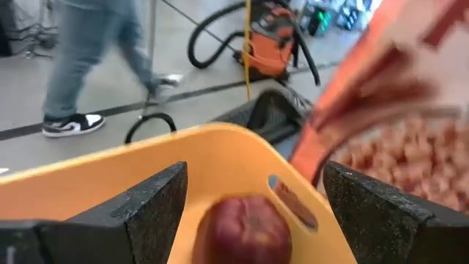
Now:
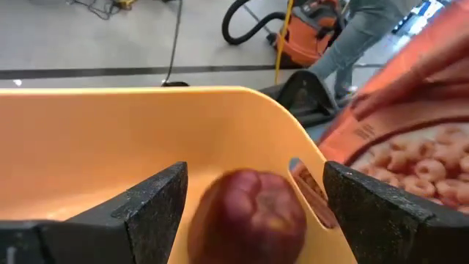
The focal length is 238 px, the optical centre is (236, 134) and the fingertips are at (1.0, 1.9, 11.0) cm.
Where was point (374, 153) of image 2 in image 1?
[338, 156]
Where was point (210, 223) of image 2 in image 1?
[208, 249]
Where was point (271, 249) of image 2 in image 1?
[262, 259]
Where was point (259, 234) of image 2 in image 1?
[249, 248]
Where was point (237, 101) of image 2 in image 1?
[217, 138]
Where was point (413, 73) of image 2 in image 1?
[348, 89]
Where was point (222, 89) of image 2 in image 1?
[201, 130]
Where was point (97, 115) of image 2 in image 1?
[94, 173]
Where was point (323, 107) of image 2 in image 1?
[292, 119]
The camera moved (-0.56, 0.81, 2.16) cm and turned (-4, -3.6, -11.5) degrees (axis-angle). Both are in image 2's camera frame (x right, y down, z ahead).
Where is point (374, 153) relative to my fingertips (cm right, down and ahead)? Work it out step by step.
Match in image 1: (338, 156)
Lens distortion: small
Without the rotation = (338, 156) rotated by (4, 3.6, 11.5) degrees = (350, 162)
Shift in x = 350 - 374 = -24 px
Pixels from centre = 350 - 236 = 114 px
Depth = (focal length * move right - pixels from centre * move ahead) / shift = (238 * (-0.56) - 114 * 2.16) / (-24) = (-133.28 - 246.24) / (-24) = -379.52 / (-24) = 15.8 cm
Right of the camera = (x - centre x) * depth / focal length = (374 - 236) * 15.8 / 238 = 9.2 cm
Down from the camera = (y - centre y) * depth / focal length = (153 - 134) * 15.8 / 238 = 1.3 cm
From the fingertips = (right, down, depth) - fingertips = (9.2, 1.3, 15.8) - (1.0, 1.9, 11.0) = (8.2, -0.6, 4.8) cm
Would closing now pinch that exact spot? no
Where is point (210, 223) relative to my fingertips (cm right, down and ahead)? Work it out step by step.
Match in image 1: (208, 249)
Lens distortion: small
Without the rotation = (208, 249) rotated by (4, 3.6, 11.5) degrees = (204, 222)
Shift in x = 204 - 210 = -6 px, too small to triangulate
Estimated depth ≈ 11.2 cm
Right of the camera = (x - centre x) * depth / focal length = (210 - 236) * 11.2 / 238 = -1.2 cm
Down from the camera = (y - centre y) * depth / focal length = (223 - 134) * 11.2 / 238 = 4.2 cm
From the fingertips = (right, down, depth) - fingertips = (-1.2, 4.2, 11.2) - (1.0, 1.9, 11.0) = (-2.2, 2.3, 0.2) cm
Would closing now pinch that exact spot? no
